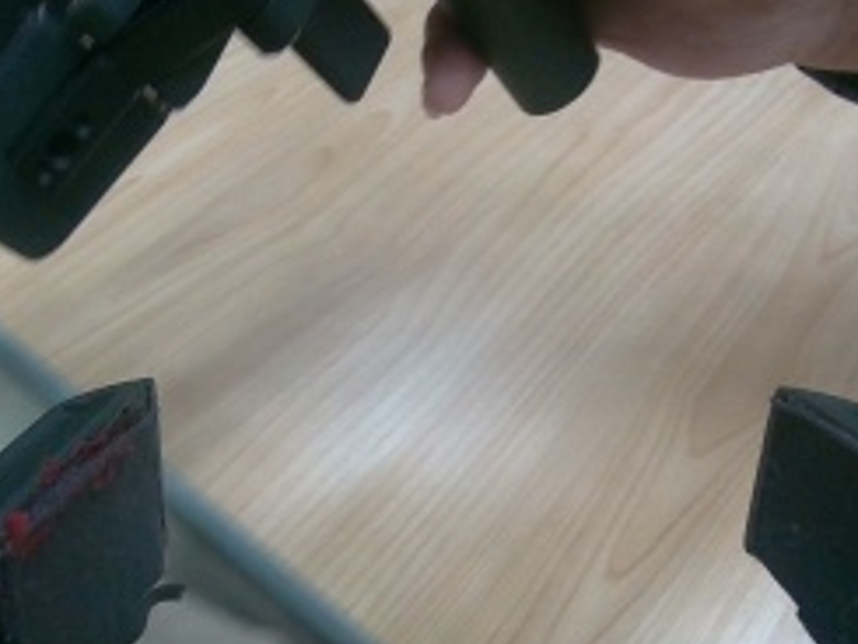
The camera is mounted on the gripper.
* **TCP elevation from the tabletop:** 5.1in
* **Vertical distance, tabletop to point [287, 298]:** 0.0in
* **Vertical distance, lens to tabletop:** 8.9in
